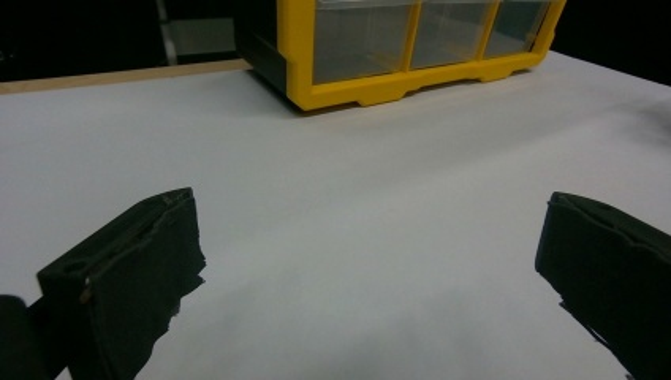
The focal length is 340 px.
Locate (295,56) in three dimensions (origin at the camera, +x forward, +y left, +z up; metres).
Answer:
(0.279, 0.033, 0.109)

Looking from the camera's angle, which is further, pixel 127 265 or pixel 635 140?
pixel 635 140

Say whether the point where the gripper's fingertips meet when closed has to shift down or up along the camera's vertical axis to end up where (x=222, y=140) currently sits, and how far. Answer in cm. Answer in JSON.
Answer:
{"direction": "up", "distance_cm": 4.8}

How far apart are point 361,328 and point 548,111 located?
349mm

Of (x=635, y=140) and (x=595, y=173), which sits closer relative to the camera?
(x=595, y=173)

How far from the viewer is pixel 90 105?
0.305 metres

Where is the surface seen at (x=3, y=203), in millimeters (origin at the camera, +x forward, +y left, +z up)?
(201, 195, -8)

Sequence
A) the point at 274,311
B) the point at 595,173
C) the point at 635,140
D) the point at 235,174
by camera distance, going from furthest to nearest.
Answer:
1. the point at 635,140
2. the point at 595,173
3. the point at 235,174
4. the point at 274,311

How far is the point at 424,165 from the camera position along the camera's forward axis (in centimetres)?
27.1

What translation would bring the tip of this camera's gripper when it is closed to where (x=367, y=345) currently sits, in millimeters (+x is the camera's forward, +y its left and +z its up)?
(37, -5, -61)

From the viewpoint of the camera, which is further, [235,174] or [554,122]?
[554,122]

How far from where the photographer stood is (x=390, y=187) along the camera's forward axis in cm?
24.4

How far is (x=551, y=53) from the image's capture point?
1.922 ft

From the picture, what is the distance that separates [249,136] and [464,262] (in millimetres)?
190

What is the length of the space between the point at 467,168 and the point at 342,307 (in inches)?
6.53

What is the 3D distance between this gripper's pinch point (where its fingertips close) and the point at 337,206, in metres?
0.110

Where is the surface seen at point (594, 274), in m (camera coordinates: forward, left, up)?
(0.073, -0.055, -0.018)

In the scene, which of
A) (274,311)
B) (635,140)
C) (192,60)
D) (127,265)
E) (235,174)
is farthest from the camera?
(192,60)

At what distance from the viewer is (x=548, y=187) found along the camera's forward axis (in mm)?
260

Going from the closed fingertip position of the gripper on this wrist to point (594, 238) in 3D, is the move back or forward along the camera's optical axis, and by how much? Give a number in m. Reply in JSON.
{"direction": "back", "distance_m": 0.041}

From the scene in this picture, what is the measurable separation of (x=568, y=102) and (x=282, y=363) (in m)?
0.438

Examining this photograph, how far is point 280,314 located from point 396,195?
116mm

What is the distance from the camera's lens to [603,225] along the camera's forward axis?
0.071m

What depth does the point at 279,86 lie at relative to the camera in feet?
1.049

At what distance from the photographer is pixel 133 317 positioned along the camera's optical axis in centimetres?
6.6

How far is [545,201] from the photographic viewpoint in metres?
0.244

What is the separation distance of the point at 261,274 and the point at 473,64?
0.373 meters
